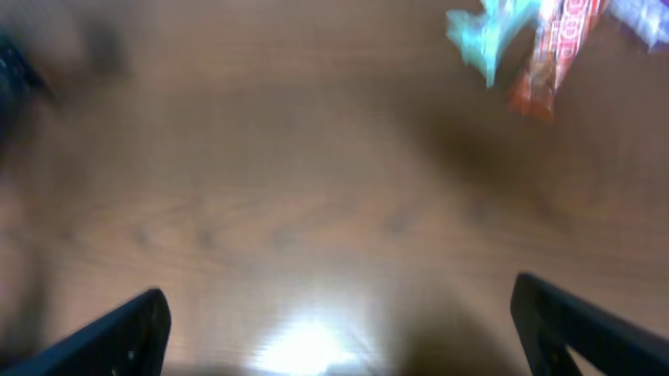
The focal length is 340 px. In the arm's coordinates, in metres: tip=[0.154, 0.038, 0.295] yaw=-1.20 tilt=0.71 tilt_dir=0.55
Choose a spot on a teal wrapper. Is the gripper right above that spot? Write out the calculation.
Teal wrapper: at (482, 32)
Going straight down, the gripper lands at: (373, 288)
Error right in the picture ≈ 0.136 m
Error up in the picture ≈ 0.287 m
Picture right, in the arm's axes = (cos(yaw), sin(yaw)) = (cos(-1.20), sin(-1.20)) = (0.362, -0.932)
Picture up, in the arm's axes = (-sin(yaw), cos(yaw)) = (0.932, 0.362)
Move = error right × picture right + error up × picture up = 0.136 × (0.362, -0.932) + 0.287 × (0.932, 0.362) = (0.317, -0.023) m
Target = tip + move = (0.154, 0.038) + (0.317, -0.023) = (0.471, 0.015) m
Length of the move = √(0.317² + (-0.023)²) = 0.318 m
Lined up (within 0.02 m)? 0.318 ≥ 0.02, so no
